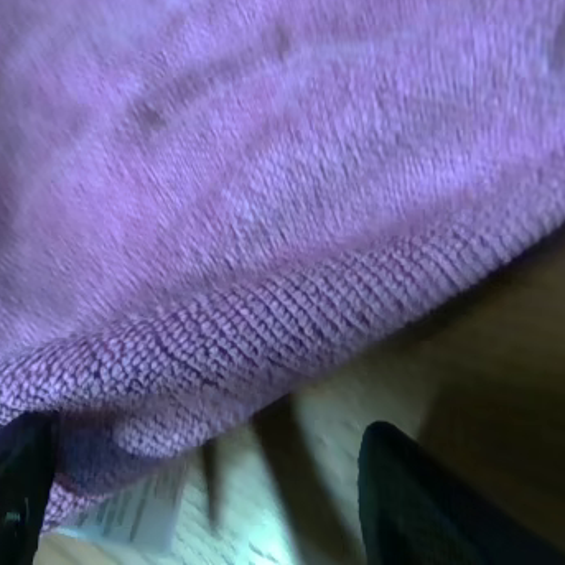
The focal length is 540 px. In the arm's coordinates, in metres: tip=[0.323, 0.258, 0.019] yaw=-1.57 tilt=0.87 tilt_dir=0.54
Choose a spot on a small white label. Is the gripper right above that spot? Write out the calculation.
Small white label: at (130, 521)
Going straight down, the gripper lands at: (277, 453)
Error right in the image ≈ -0.041 m
Error up in the image ≈ -0.018 m
Image right, in the arm's axes = (cos(yaw), sin(yaw)) = (cos(-1.57), sin(-1.57)) = (0.001, -1.000)
Image up, in the arm's axes = (-sin(yaw), cos(yaw)) = (1.000, 0.001)
Move = error right × image right + error up × image up = -0.041 × (0.001, -1.000) + (-0.018) × (1.000, 0.001) = (-0.018, 0.041) m
Target = tip + move = (0.323, 0.258) + (-0.018, 0.041) = (0.305, 0.299) m
Length of the move = √((-0.018)² + 0.041²) = 0.045 m
Lined up (within 0.02 m)? 0.045 ≥ 0.02, so no
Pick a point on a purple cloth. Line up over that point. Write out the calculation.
Purple cloth: at (272, 147)
Going straight down, the gripper lands at: (277, 453)
Error right in the image ≈ 0.007 m
Error up in the image ≈ 0.069 m
Image right, in the arm's axes = (cos(yaw), sin(yaw)) = (cos(-1.57), sin(-1.57)) = (0.001, -1.000)
Image up, in the arm's axes = (-sin(yaw), cos(yaw)) = (1.000, 0.001)
Move = error right × image right + error up × image up = 0.007 × (0.001, -1.000) + 0.069 × (1.000, 0.001) = (0.069, -0.007) m
Target = tip + move = (0.323, 0.258) + (0.069, -0.007) = (0.392, 0.251) m
Length of the move = √(0.069² + (-0.007)²) = 0.069 m
Lined up to begin with (within 0.02 m)? 0.069 ≥ 0.02, so no
